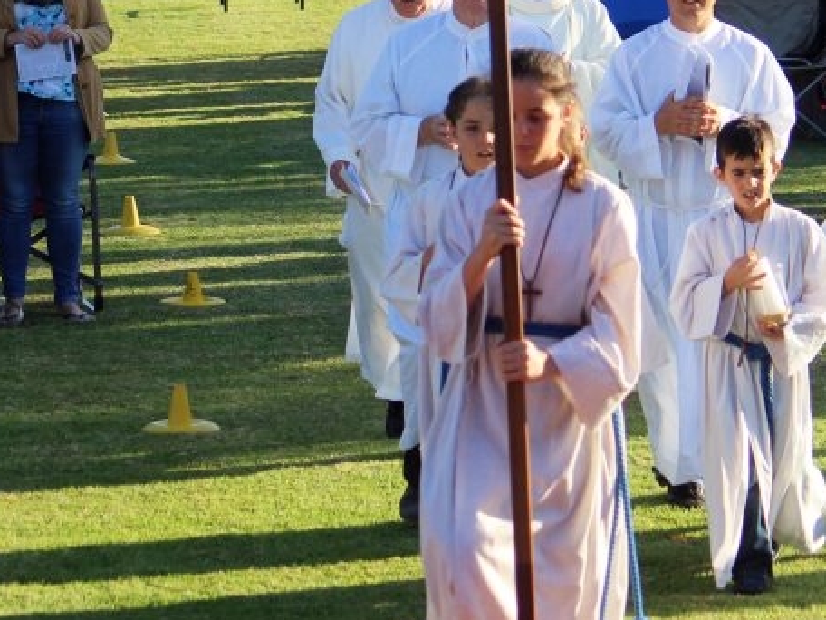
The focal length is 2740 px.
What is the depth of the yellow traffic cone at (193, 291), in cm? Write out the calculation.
Edge pixels: (161, 300), (224, 300)
Physical size ≈ 29.3 cm
Size in pixels = 224 - 161 = 63 px
Depth = focal length * physical size / size in pixels = 2740 * 29.3 / 63 = 1274.3 cm
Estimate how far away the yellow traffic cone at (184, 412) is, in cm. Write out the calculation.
Edge pixels: (142, 430), (219, 430)
Physical size ≈ 29.4 cm
Size in pixels = 219 - 142 = 77 px
Depth = focal length * physical size / size in pixels = 2740 * 29.4 / 77 = 1046.2 cm
